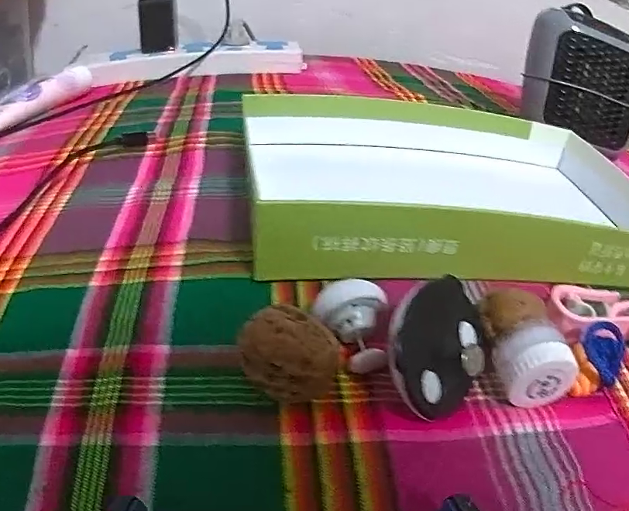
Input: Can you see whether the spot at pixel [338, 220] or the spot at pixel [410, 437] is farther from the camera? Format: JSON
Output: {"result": "spot at pixel [338, 220]"}
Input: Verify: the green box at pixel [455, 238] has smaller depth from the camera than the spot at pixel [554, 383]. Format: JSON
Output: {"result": false}
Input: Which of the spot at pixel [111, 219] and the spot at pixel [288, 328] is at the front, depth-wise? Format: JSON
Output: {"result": "spot at pixel [288, 328]"}
